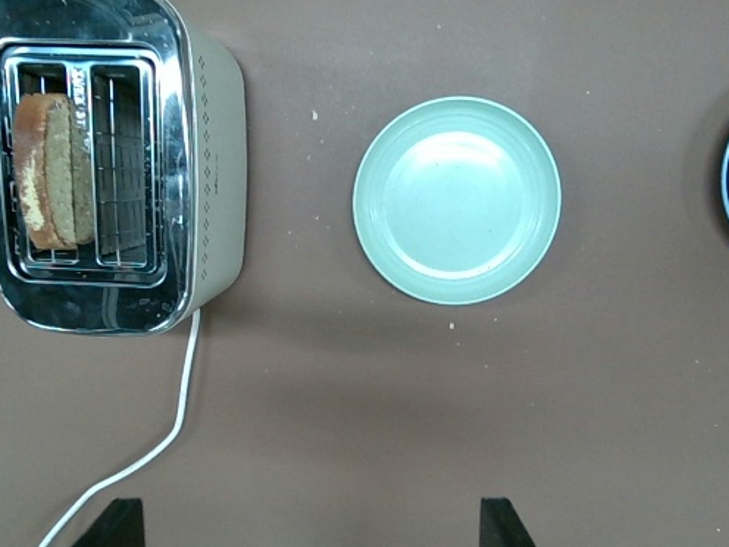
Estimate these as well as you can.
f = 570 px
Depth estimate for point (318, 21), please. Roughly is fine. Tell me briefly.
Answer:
It's 551 mm away.
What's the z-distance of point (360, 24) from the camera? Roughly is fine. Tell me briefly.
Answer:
Point (360, 24) sits about 551 mm away.
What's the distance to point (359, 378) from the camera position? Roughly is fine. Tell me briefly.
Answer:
Close to 609 mm.
